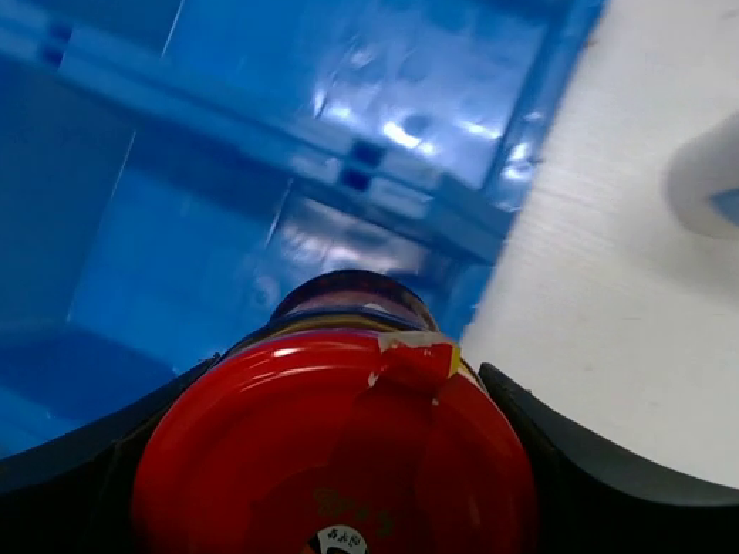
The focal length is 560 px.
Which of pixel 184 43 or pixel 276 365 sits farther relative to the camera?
pixel 184 43

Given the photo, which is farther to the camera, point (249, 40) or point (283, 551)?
point (249, 40)

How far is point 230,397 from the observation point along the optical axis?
8.3 cm

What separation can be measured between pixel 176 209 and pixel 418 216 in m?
0.183

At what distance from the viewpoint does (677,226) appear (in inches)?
12.05

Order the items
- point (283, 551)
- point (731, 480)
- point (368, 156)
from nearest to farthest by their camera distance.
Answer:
point (283, 551) → point (368, 156) → point (731, 480)

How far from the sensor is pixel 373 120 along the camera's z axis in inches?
12.70

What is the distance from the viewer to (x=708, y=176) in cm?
25.9

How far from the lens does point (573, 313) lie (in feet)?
1.023

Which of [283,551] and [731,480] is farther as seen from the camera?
[731,480]

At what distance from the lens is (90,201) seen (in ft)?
1.055

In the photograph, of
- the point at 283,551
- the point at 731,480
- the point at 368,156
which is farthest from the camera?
the point at 731,480

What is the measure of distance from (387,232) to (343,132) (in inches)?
4.33

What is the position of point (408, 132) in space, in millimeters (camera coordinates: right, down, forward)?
(22, -81, 320)

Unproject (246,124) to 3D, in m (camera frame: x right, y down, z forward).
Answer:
(-0.048, -0.059, 0.219)

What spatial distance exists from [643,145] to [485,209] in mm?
131

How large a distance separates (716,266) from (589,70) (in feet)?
0.424

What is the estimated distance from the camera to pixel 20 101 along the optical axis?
25.0 cm

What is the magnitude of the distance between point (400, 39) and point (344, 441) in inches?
11.35

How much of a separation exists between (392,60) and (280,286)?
5.67 inches

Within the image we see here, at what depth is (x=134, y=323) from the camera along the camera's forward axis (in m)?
0.339

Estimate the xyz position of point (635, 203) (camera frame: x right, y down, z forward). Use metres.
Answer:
(0.147, -0.040, 0.309)

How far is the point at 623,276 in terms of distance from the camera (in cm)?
30.9
